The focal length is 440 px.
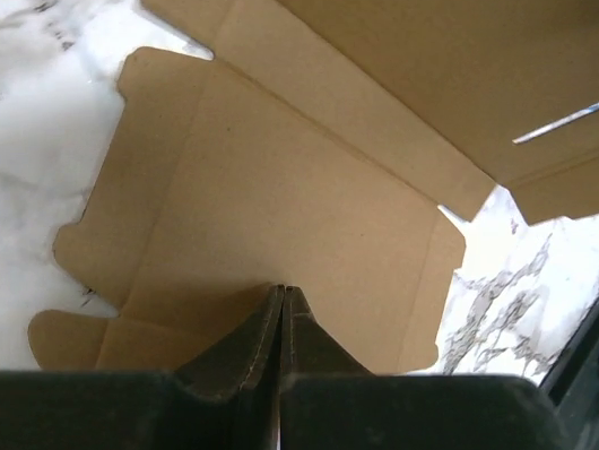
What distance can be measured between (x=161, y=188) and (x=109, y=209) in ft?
0.05

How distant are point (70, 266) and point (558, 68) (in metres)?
0.17

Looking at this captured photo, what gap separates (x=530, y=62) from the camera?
154 mm

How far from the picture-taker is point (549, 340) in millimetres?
282

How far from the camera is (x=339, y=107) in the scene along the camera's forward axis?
169 millimetres

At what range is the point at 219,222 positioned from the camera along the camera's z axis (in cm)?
14.1

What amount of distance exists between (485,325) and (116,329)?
190mm

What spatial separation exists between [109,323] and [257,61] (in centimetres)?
9.4

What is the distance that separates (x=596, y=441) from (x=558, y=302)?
0.14 m

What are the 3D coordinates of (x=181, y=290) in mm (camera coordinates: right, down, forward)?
(-36, 20, 134)

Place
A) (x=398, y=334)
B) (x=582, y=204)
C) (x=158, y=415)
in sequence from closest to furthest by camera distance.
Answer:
(x=158, y=415)
(x=398, y=334)
(x=582, y=204)

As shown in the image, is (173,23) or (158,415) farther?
(173,23)

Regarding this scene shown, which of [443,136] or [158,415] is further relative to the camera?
[443,136]

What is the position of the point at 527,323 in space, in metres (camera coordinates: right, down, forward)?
(0.138, 0.060, 0.263)

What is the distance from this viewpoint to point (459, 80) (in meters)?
0.17

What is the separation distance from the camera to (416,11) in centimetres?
14.4

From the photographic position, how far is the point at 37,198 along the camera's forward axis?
0.365 feet

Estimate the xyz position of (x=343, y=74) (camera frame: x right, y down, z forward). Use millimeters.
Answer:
(16, -57, 169)

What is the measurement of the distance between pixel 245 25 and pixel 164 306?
3.65 inches

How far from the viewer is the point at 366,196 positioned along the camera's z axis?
0.18 meters

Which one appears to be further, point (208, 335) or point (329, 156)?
point (329, 156)

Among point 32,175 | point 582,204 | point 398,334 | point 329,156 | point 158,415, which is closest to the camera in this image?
point 158,415

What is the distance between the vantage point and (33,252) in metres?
0.11
